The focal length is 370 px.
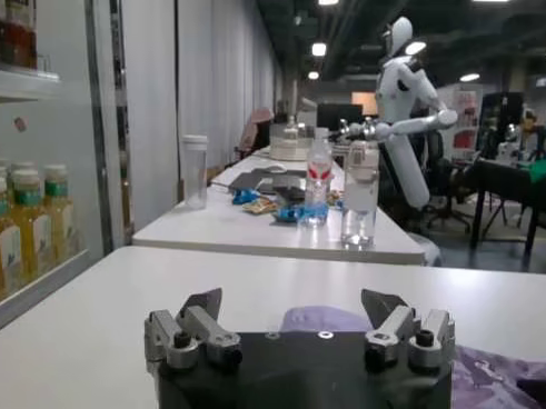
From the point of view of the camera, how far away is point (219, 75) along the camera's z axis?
4357mm

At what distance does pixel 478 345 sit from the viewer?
0.418 metres

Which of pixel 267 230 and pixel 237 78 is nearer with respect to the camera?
pixel 267 230

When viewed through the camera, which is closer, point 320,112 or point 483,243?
point 483,243

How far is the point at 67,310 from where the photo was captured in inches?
17.77

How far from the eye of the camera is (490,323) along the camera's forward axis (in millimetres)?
464

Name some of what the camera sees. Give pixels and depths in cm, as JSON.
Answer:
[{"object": "shirt", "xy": [318, 320], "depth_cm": 42.9}]

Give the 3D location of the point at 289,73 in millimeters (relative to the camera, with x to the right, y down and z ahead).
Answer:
(328, -2599, 7355)

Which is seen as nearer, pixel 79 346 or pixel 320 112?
pixel 79 346

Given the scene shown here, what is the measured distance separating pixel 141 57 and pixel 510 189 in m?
2.683

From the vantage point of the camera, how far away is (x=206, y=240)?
0.739 m

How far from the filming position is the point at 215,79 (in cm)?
419.7

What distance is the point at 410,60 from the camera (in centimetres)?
205.3

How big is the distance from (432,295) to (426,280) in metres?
0.049

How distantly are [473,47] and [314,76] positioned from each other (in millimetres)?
2937

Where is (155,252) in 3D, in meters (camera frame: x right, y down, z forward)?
(-0.212, 0.087, 0.655)

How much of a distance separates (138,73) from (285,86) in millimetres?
5437

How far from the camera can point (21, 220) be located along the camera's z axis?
0.620 metres
